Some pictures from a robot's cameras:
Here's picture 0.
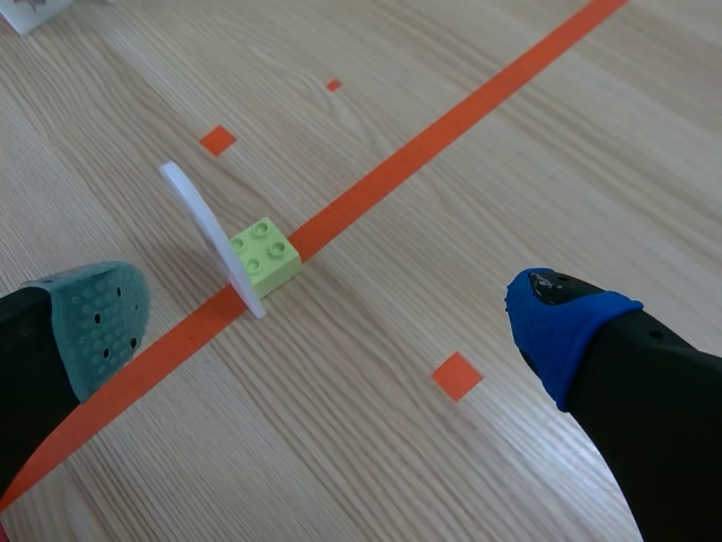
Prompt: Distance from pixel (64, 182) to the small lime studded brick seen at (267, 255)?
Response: The real-world distance between the small lime studded brick seen at (267, 255) and pixel (64, 182) is approximately 16.2 centimeters.

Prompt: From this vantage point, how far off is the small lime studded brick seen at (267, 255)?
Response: The distance from the camera to the small lime studded brick seen at (267, 255) is 23.5 centimeters.

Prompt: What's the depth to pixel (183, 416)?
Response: In this image, the depth of pixel (183, 416) is roughly 22.3 centimeters.

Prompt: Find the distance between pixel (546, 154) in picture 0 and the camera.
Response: Along the camera's viewing axis, pixel (546, 154) in picture 0 is 28.2 centimeters out.

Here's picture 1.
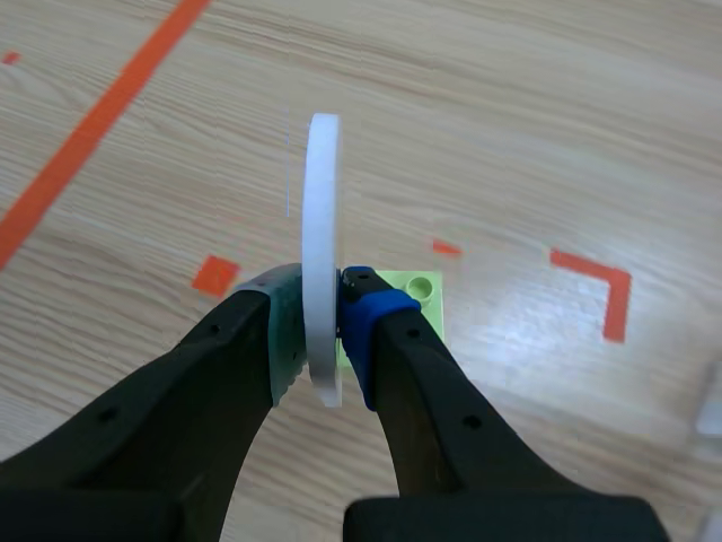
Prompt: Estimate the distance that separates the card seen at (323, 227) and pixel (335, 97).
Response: Going straight from the card seen at (323, 227) to pixel (335, 97) covers 21.1 centimeters.

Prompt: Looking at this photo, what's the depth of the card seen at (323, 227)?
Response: Measured from the camera, the card seen at (323, 227) is 8.7 centimeters away.

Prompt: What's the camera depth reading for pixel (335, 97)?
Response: Pixel (335, 97) lies at roughly 27.3 centimeters from the camera.

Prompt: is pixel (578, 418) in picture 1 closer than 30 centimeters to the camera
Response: Yes

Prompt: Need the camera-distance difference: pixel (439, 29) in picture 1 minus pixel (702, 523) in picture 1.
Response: Relative to the camera, pixel (439, 29) in picture 1 is deeper than pixel (702, 523) in picture 1 by 11.4 centimeters.

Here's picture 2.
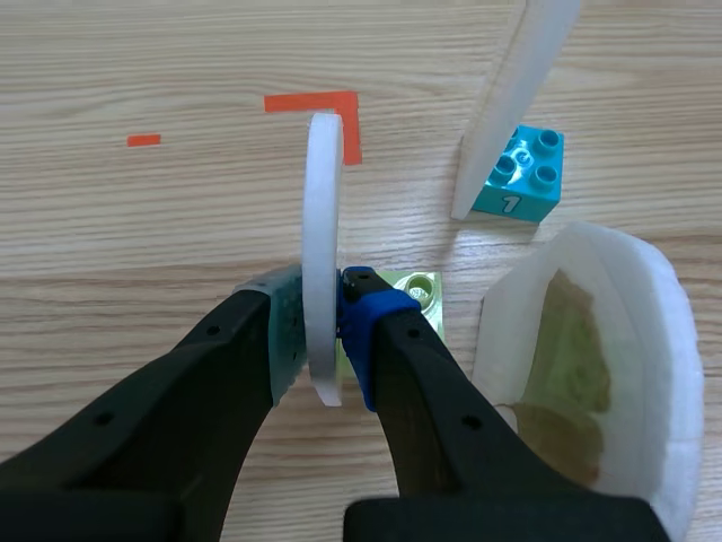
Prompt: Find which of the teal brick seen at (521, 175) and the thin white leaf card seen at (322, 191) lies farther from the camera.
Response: Seen from the camera, of the teal brick seen at (521, 175) and the thin white leaf card seen at (322, 191) the further one is the teal brick.

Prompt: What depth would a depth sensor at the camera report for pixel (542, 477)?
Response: Pixel (542, 477) sits 5.3 centimeters from the camera.

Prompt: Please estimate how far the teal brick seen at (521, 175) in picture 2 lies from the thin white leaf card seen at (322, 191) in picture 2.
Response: A string stretched from the teal brick seen at (521, 175) in picture 2 to the thin white leaf card seen at (322, 191) in picture 2 would measure 11.0 centimeters.

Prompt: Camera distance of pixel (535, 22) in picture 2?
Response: Pixel (535, 22) in picture 2 lies at roughly 9.8 centimeters from the camera.

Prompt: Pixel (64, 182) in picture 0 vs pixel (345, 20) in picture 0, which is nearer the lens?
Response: Looking at pixel (64, 182) in picture 0 and pixel (345, 20) in picture 0, what sits nearer the lens is pixel (64, 182) in picture 0.

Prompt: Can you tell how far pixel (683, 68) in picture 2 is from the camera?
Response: Pixel (683, 68) in picture 2 is at a depth of 21.5 centimeters.

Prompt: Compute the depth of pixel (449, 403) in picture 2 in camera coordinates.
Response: From where the picture was taken, pixel (449, 403) in picture 2 is about 6.5 centimeters away.

